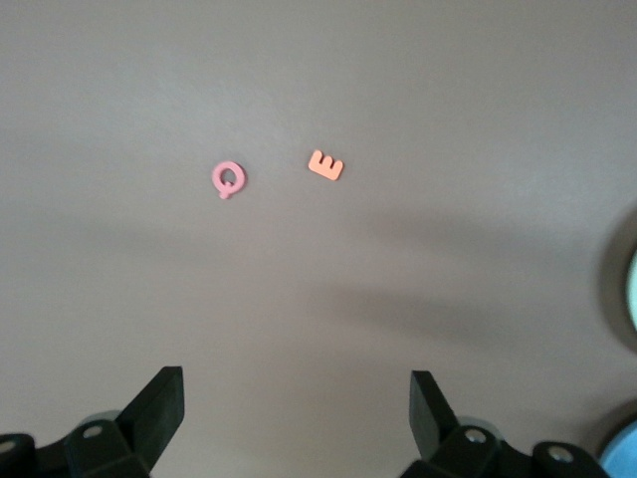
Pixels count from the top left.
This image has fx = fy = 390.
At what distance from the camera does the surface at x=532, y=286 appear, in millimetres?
402 millimetres.
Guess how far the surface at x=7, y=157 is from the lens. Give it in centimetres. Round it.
41 centimetres.
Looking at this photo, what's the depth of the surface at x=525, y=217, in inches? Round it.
15 inches.
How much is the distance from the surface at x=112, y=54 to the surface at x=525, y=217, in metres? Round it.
0.45 metres.
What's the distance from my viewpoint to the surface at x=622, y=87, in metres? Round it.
0.36 metres.
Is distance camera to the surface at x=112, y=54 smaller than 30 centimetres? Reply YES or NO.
NO.
